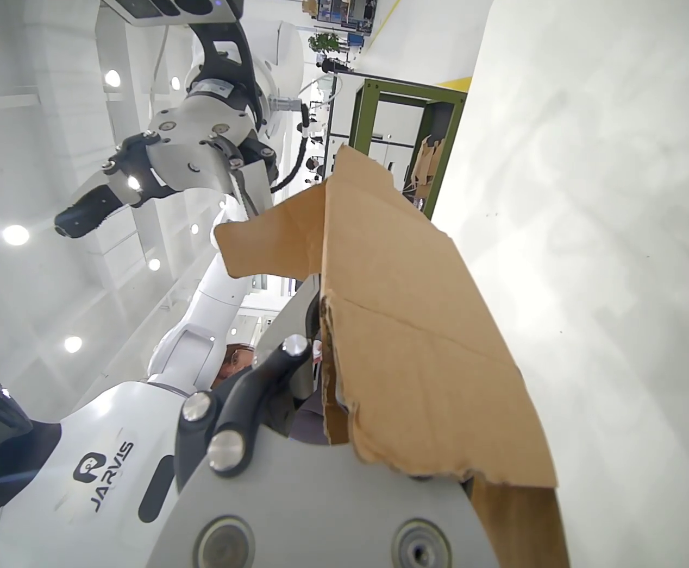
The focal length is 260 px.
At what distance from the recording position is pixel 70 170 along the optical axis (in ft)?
10.643

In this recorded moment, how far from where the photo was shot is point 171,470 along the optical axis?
30.2 centimetres

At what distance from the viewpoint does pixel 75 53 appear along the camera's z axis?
2.941 meters

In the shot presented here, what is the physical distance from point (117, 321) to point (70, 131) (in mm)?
3076

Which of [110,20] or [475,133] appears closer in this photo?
[475,133]

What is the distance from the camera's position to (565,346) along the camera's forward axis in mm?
283

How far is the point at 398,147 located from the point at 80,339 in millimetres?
5218

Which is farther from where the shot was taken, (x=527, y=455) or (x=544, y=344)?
(x=544, y=344)

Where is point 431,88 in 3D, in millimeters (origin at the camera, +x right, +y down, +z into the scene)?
(274, -618, 764)

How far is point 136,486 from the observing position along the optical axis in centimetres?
26.5

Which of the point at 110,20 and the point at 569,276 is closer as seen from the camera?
the point at 569,276

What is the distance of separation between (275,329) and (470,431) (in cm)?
6.6

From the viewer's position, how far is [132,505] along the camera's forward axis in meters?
0.254

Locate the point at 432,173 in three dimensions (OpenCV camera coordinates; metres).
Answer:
(0.327, -0.415, 0.941)

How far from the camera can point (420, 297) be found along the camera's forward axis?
8.9cm

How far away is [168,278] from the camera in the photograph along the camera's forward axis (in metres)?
5.468

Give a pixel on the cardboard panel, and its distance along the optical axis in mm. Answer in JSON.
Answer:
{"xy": [407, 345], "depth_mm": 74}

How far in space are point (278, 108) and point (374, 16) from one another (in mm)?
5709
